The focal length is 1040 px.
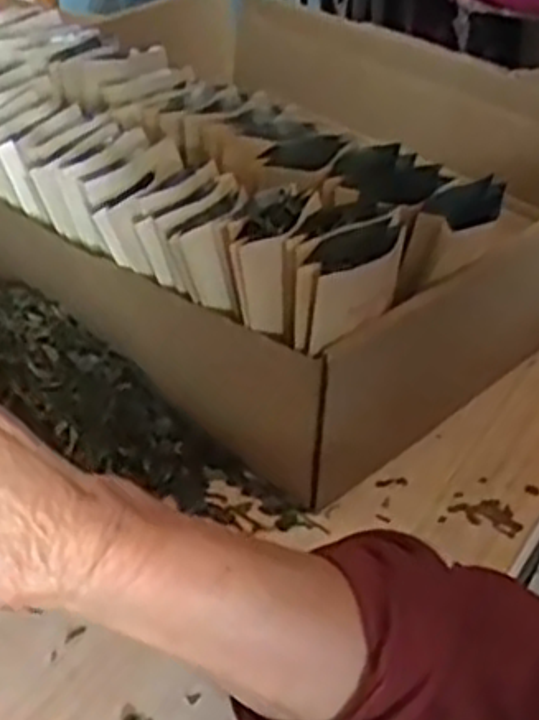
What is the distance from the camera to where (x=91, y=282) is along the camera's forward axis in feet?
1.519

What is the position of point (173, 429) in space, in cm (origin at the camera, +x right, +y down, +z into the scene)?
(-4.3, 3.1, 45.9)

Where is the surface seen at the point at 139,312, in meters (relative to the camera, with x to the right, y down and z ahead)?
(-0.056, -0.020, 0.447)

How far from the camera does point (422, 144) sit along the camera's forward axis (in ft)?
2.246

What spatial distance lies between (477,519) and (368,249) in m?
0.128

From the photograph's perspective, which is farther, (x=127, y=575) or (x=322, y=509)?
(x=322, y=509)

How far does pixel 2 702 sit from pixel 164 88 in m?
0.301

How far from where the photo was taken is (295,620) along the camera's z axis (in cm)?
29.3

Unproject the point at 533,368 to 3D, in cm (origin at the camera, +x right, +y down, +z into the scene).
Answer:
(13.1, 0.5, 52.3)

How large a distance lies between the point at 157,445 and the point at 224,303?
76 mm

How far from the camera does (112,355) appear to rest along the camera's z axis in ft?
1.528

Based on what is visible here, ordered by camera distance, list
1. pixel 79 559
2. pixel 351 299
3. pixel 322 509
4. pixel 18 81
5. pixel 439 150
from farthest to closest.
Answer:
pixel 439 150 > pixel 18 81 > pixel 322 509 > pixel 351 299 > pixel 79 559

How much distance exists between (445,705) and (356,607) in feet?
0.124

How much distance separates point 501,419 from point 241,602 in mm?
229

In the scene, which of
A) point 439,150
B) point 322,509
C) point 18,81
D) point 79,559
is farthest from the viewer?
point 439,150

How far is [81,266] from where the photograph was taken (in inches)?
18.16

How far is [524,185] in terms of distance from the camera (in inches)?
25.80

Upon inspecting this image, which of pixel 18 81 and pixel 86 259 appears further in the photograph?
pixel 18 81

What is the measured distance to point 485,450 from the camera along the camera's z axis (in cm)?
46.5

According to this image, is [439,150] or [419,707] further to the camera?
[439,150]

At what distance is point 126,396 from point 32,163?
0.358ft

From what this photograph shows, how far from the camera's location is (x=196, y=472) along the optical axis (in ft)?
1.477

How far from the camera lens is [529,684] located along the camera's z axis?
0.967 ft
